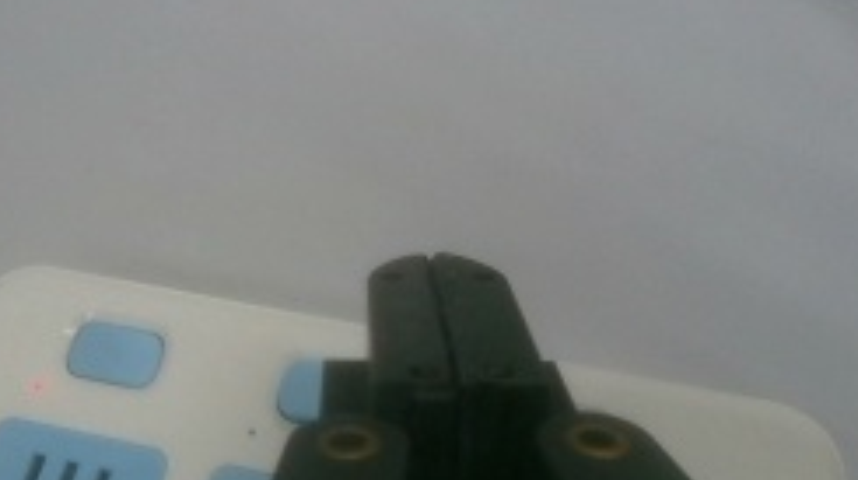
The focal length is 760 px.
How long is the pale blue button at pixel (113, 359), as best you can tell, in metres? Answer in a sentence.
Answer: Along its longest axis, the pale blue button at pixel (113, 359) measures 0.018m.
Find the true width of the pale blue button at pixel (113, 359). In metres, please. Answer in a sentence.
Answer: From the image, the width of the pale blue button at pixel (113, 359) is estimated at 0.011m.
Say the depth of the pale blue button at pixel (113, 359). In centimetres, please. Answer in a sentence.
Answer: The pale blue button at pixel (113, 359) is at a depth of 14.3cm.
